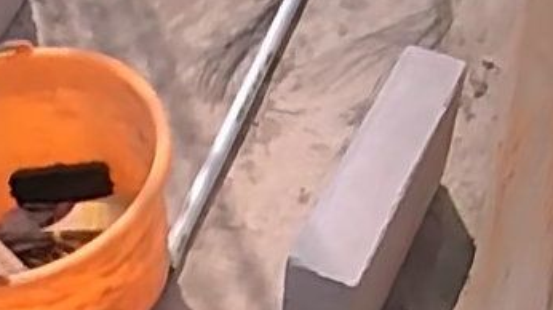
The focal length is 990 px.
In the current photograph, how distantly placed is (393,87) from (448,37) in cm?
30.4

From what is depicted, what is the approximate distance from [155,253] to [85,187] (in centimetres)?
16.1

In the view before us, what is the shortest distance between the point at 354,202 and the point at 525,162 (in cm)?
28.9

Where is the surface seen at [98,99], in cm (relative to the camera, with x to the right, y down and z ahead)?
(-18.7, -5.8, 107.2)

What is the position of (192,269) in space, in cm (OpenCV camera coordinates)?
(-9.4, 12.9, 112.0)

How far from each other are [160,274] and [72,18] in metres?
0.513

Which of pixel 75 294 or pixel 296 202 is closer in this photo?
pixel 75 294

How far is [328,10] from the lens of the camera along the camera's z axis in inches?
54.91

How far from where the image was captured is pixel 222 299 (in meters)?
1.096

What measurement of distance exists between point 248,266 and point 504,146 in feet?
1.122

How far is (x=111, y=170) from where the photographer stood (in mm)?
1098

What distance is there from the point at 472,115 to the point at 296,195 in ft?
0.848

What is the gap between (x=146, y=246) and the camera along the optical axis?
0.963m

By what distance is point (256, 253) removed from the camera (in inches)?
44.95

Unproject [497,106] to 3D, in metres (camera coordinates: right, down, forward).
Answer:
(0.286, -0.063, 1.259)

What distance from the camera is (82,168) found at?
1.104 metres

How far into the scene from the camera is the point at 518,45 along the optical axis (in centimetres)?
130.7

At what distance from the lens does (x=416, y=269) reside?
1117 millimetres

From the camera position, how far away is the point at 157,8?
1405 mm

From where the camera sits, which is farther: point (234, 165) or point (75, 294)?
point (234, 165)
